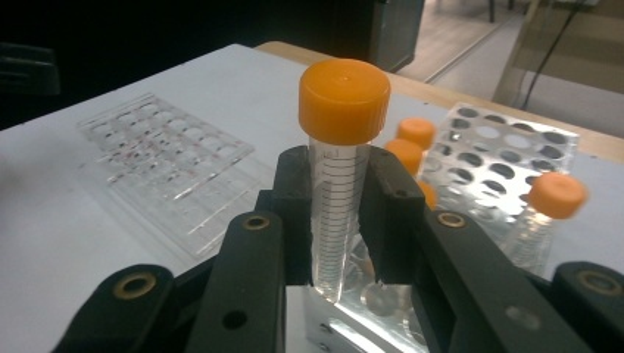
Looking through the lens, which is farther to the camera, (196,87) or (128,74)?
(128,74)

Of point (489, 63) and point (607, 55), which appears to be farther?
point (489, 63)

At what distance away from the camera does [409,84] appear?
54.3 cm

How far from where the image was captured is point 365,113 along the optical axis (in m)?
0.064

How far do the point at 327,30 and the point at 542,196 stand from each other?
1.526 metres

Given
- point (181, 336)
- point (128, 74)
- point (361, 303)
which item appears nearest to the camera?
point (181, 336)

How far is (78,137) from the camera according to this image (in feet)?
1.321

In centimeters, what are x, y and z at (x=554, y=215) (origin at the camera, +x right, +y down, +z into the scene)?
(11.0, 1.8, 14.4)

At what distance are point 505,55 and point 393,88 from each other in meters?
2.480

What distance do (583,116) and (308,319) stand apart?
2140 millimetres

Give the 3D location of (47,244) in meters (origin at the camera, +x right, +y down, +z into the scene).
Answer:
(-0.234, 0.061, 0.281)

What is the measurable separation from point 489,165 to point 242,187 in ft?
0.731

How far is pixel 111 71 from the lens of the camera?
2.677ft

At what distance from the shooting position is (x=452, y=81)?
6.885ft

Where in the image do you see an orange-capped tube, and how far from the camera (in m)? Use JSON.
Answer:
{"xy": [339, 177], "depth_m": 0.080}

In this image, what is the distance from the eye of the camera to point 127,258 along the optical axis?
0.887ft

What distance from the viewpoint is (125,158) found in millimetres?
261

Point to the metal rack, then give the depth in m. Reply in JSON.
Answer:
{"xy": [508, 161], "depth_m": 0.244}

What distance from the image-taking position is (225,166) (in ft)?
0.813
